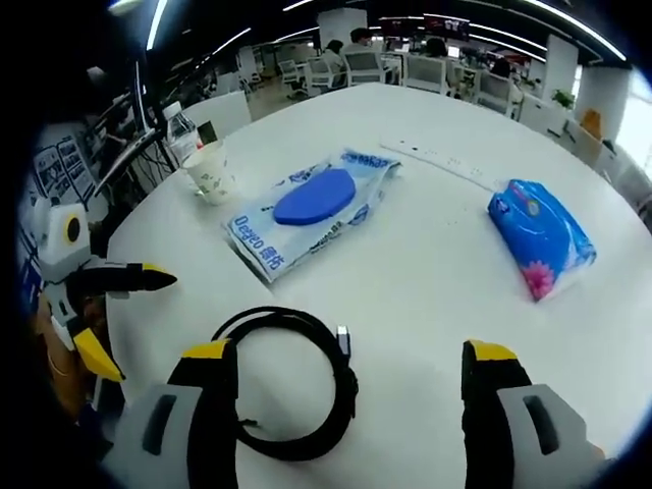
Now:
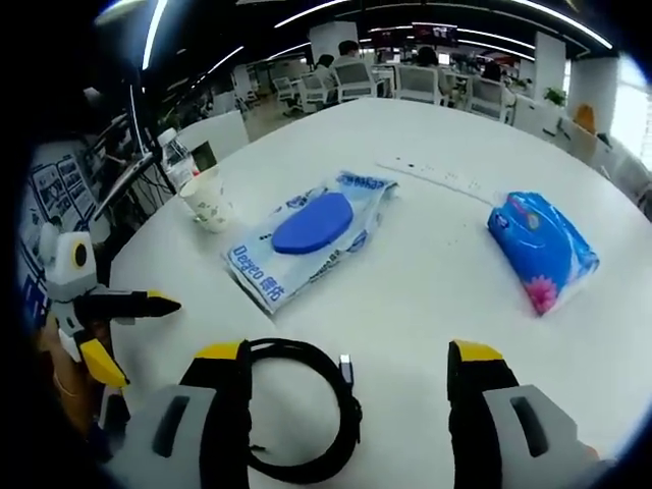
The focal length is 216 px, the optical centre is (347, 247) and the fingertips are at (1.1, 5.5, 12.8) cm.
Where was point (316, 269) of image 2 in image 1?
[317, 240]
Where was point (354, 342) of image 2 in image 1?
[351, 316]
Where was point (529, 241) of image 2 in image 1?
[528, 227]
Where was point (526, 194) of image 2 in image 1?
[527, 182]
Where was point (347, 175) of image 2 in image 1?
[351, 153]
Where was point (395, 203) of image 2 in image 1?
[397, 182]
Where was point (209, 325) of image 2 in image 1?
[205, 298]
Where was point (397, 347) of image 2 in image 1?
[396, 323]
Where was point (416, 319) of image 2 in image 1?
[415, 296]
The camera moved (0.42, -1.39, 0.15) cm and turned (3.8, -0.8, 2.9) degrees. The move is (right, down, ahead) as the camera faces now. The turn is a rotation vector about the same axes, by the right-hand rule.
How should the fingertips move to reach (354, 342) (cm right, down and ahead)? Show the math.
Match in image 1: (351, 316)
Lens distortion: too large to triangulate
Estimated depth ≈ 17.6 cm
Right of the camera ≈ 0.6 cm
Down from the camera ≈ 8.4 cm
From the fingertips = (right, down, depth) - fingertips = (0.6, 8.4, 17.6) - (1.1, 5.5, 12.8) = (-0.5, 2.9, 4.8) cm
Between the fingers? no
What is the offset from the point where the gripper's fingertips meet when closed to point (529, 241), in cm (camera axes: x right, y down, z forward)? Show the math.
Match in image 1: (528, 227)
Lens distortion: too large to triangulate
Estimated depth ≈ 17.0 cm
Right of the camera ≈ 19.4 cm
Down from the camera ≈ -0.5 cm
From the fingertips = (right, down, depth) - fingertips = (19.4, -0.5, 17.0) - (1.1, 5.5, 12.8) = (18.3, -6.0, 4.2) cm
Between the fingers? no
